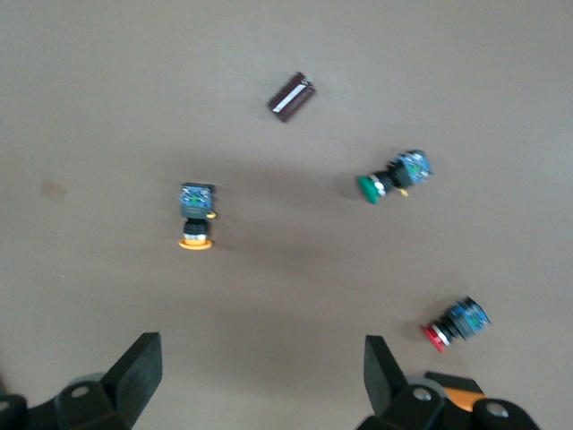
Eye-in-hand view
<question>What depth would a depth sensor at the camera report for the small dark maroon cylinder at column 292, row 96?</question>
<answer>38.0 cm</answer>
<question>What depth would a depth sensor at the camera report for the green-capped push button at column 393, row 177?</question>
<answer>40.5 cm</answer>
<question>What depth would a depth sensor at the camera report for the orange square box at column 461, row 394?</question>
<answer>47.2 cm</answer>
<question>What depth would a depth sensor at the camera report for the red-capped push button at column 456, row 322?</question>
<answer>45.3 cm</answer>
<question>What depth would a depth sensor at the camera report for the spot at pixel column 285, row 323?</question>
<answer>48.2 cm</answer>
<question>What depth would a depth sensor at the camera report for the spot at pixel column 452, row 290?</question>
<answer>46.9 cm</answer>
<question>What distance separates the small dark maroon cylinder at column 292, row 96 from the green-capped push button at column 393, row 177?</question>
<answer>14.9 cm</answer>
<question>As seen in the photo, which lies farther from the camera: the spot at pixel column 534, row 300 or the spot at pixel column 172, row 28?</question>
<answer>the spot at pixel column 534, row 300</answer>
